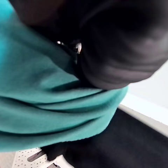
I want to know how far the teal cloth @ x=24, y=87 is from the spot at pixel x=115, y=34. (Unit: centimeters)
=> about 6.5 cm
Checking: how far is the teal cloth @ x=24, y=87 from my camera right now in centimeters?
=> about 7.2 cm
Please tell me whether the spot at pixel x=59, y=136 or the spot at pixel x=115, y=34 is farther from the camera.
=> the spot at pixel x=59, y=136
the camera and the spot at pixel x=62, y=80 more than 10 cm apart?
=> nope
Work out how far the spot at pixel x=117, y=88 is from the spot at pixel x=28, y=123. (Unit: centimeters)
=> about 6.7 cm
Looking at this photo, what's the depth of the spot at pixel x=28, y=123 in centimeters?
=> about 7.4 cm
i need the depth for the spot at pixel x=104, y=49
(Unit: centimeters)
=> about 6.0 cm
